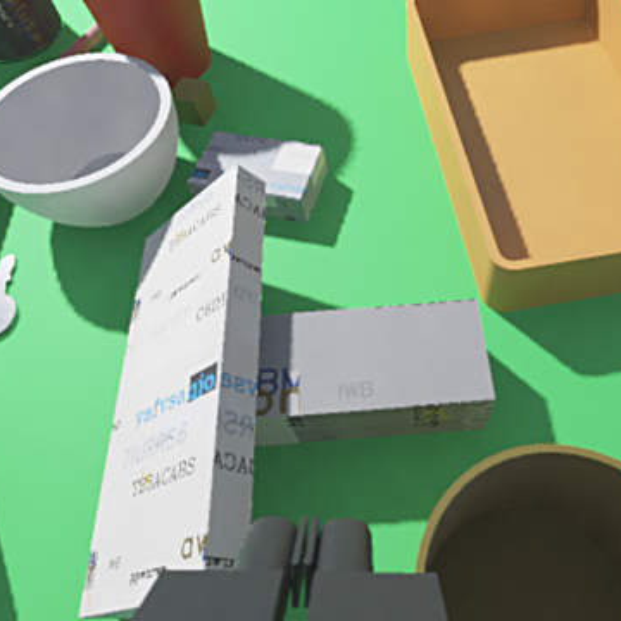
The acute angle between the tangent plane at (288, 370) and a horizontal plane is 0 deg.
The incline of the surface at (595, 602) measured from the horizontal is 0 deg.
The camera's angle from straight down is 32 deg.
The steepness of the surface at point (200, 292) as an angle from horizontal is 38 deg.
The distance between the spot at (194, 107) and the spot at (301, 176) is 9.7 cm.
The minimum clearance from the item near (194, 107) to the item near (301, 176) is 3.1 cm.
